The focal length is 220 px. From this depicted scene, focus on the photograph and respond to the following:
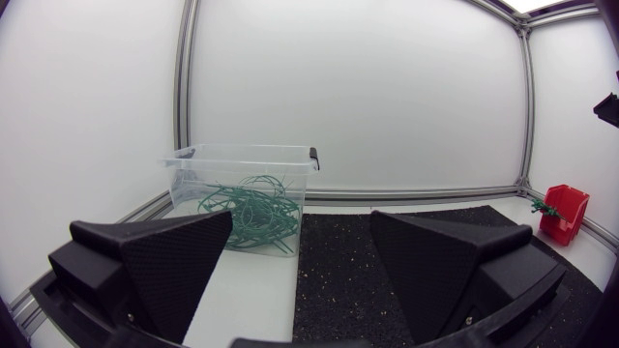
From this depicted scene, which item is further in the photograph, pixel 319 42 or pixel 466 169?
pixel 466 169

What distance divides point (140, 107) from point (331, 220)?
1.739 feet

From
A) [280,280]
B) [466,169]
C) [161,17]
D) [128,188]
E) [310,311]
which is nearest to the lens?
[310,311]

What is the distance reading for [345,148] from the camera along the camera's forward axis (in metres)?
0.613

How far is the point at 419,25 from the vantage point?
52.3cm

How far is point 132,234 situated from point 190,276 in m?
0.030

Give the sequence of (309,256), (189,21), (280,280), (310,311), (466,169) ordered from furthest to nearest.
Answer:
1. (466,169)
2. (189,21)
3. (309,256)
4. (280,280)
5. (310,311)

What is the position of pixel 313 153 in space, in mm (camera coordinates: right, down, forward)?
(23, -8, 383)

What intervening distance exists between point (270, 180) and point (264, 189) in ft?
0.068

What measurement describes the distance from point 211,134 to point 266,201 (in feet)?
1.257

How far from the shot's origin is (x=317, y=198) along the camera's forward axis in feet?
1.981

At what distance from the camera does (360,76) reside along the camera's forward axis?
0.571 meters

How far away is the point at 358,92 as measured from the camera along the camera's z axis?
58.0 cm

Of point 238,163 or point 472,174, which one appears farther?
point 472,174

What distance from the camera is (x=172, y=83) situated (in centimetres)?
54.3

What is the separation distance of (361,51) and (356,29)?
71 millimetres

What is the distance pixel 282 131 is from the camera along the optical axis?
0.611m

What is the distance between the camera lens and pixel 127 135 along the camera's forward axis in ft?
1.242

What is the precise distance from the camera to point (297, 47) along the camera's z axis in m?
0.560

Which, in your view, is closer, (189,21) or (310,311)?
(310,311)

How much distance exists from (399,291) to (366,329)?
193 mm

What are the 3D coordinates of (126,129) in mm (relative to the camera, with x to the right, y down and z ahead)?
(-389, -64, 374)

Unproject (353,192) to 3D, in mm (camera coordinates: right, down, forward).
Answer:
(151, 100, 606)
